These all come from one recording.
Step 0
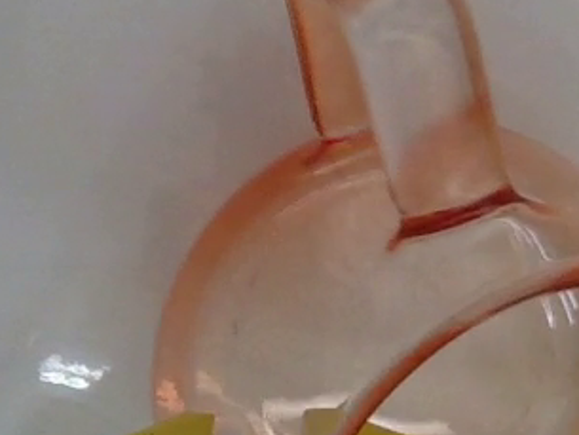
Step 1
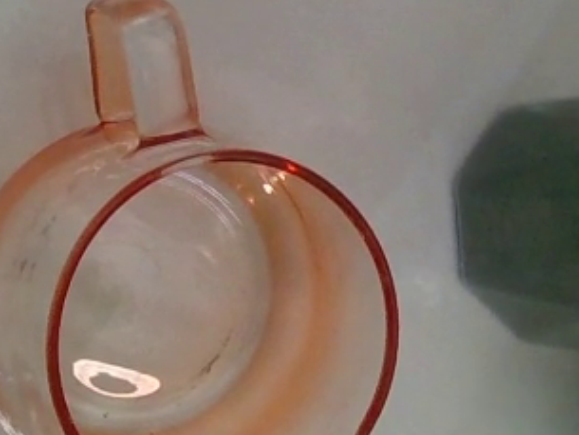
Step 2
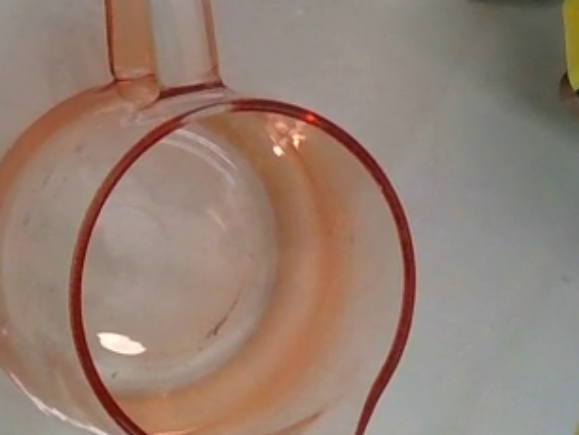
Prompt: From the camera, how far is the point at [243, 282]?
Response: approx. 0.242 m

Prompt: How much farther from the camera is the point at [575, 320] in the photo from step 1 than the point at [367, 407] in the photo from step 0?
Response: 0.088 m

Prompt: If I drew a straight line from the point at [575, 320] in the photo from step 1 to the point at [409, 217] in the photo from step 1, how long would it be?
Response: approx. 0.064 m

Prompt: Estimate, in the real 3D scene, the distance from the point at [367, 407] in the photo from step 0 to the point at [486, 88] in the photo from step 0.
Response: approx. 0.072 m

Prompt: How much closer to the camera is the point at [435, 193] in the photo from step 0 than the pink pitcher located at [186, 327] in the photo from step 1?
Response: 0.075 m

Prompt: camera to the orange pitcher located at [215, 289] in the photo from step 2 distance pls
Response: approx. 0.238 m

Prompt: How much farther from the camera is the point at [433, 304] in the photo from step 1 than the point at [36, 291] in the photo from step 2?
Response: 0.059 m

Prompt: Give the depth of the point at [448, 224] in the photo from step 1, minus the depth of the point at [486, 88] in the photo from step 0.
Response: 0.117 m

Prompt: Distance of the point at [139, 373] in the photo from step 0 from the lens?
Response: approx. 0.167 m

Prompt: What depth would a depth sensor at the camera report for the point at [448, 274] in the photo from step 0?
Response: approx. 0.163 m

